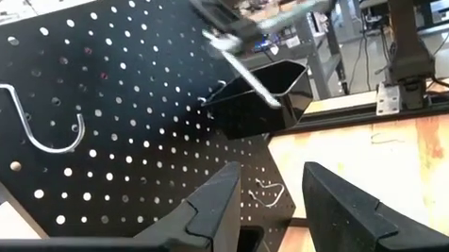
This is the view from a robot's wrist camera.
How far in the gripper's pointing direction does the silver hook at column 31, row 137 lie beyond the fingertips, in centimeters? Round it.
11 cm forward.
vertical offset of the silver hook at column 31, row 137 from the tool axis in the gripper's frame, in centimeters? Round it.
You'd move 3 cm down.
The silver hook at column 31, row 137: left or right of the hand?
Pretty sure it's left.
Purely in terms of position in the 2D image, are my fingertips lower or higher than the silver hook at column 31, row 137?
The fingertips are lower in the 2D image.
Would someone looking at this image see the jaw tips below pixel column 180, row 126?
Yes.
